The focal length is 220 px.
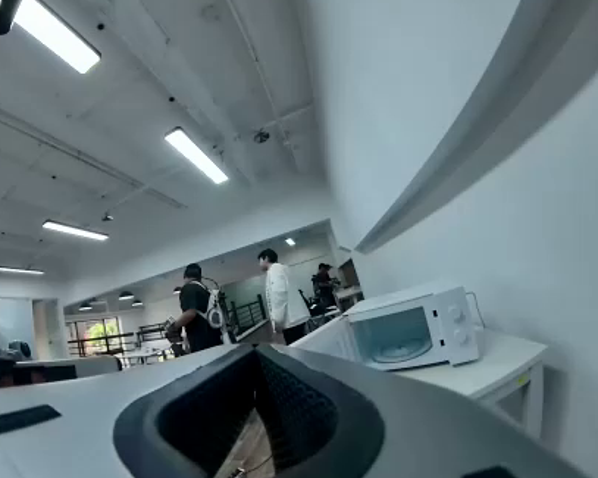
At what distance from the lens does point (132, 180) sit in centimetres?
273.5

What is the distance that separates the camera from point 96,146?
1893mm

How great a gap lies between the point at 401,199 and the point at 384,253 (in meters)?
1.199

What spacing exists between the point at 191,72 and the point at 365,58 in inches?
63.48

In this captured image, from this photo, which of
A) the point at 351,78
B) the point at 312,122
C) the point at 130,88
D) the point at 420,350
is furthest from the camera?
the point at 312,122

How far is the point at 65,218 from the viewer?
2.860m

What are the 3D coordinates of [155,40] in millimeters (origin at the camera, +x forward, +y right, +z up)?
(1118, -1028, 1534)

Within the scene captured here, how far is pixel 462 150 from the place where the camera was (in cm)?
73.1

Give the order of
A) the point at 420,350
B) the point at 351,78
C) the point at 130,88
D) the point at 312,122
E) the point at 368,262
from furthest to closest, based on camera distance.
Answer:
the point at 368,262 > the point at 312,122 > the point at 130,88 > the point at 351,78 > the point at 420,350

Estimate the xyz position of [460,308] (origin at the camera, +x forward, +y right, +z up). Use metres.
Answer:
(0.597, 0.491, -0.204)

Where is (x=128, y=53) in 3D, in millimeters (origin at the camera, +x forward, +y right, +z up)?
(1190, -1362, 1588)

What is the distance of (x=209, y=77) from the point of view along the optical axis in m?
1.706

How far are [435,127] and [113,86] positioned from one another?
2505 mm

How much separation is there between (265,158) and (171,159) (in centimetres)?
138.7

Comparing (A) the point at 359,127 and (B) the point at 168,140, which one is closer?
(A) the point at 359,127

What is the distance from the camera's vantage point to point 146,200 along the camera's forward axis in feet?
11.291

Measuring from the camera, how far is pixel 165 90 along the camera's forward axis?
169.4cm

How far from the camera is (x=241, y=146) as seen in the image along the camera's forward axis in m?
2.746

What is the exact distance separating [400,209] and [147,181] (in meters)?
3.428

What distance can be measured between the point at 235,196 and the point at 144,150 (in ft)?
5.801

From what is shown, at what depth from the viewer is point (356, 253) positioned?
3.455 m

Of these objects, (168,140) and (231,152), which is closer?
(168,140)

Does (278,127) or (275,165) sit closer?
(278,127)
